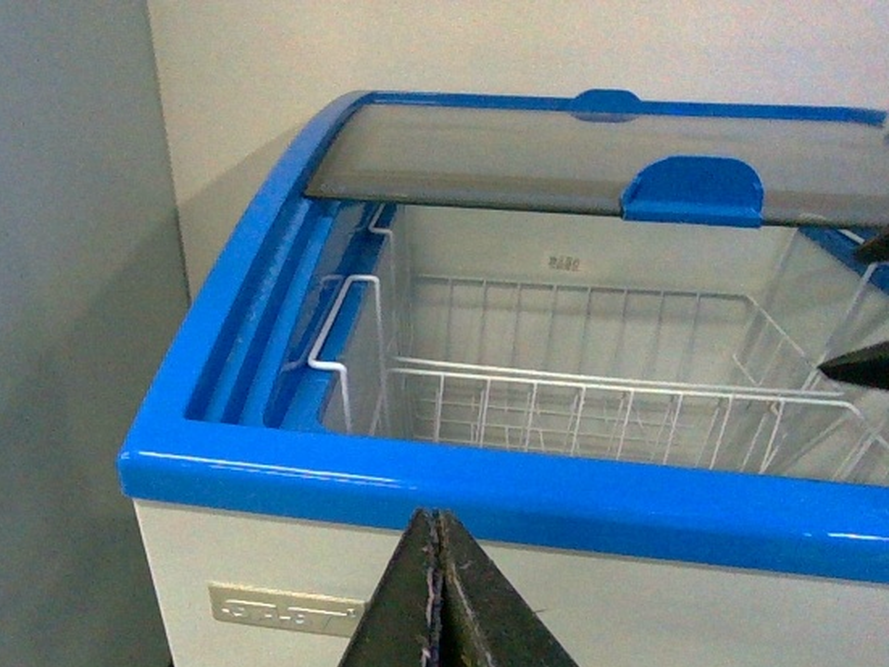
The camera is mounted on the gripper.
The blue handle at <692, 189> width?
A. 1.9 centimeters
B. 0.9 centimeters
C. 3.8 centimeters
C

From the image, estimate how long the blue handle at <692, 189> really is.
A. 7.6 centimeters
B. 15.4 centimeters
A

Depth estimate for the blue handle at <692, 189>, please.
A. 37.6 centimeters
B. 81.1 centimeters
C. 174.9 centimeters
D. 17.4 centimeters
A

